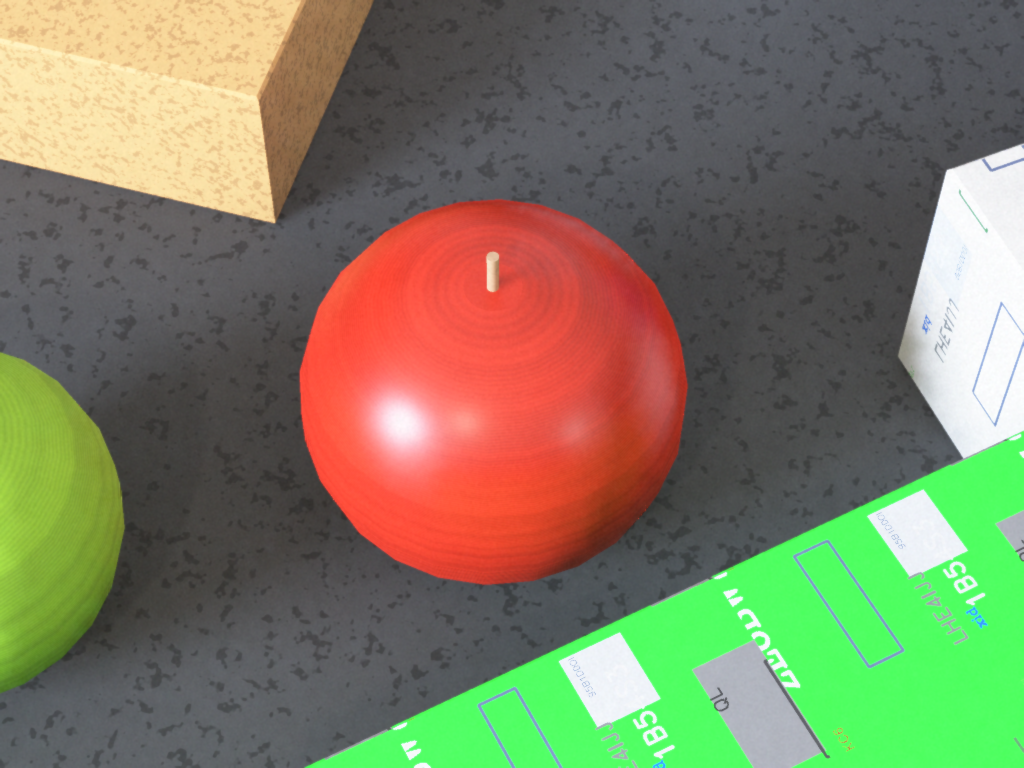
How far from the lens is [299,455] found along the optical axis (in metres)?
0.520

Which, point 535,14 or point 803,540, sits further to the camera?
point 535,14

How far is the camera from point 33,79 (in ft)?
1.762

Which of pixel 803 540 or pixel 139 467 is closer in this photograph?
pixel 803 540

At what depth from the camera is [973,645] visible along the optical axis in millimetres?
419

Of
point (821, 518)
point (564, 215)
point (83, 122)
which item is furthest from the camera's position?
point (83, 122)

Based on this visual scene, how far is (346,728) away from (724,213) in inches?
6.64

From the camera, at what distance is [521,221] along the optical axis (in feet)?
1.529

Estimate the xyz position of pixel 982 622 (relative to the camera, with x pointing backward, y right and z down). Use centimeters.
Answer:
(-42.2, 9.0, 4.6)

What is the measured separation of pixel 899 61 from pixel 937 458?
12.5cm

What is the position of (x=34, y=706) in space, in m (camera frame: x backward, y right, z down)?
(-0.484, -0.105, 0.071)

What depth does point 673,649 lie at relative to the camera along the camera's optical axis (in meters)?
0.418

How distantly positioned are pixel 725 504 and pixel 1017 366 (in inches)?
3.02

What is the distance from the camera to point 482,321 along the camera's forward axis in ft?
1.467

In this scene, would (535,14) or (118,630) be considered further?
(535,14)

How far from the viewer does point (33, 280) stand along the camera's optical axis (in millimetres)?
548

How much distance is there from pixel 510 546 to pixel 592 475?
0.023 meters

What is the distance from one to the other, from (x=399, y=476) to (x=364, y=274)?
0.147ft

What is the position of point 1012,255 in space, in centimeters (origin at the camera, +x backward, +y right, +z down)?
(-46.3, 10.5, -2.7)

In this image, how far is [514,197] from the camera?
0.563m

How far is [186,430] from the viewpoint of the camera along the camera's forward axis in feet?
1.718

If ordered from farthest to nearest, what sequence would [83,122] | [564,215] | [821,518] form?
[83,122] > [821,518] > [564,215]

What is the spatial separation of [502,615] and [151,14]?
0.554 feet
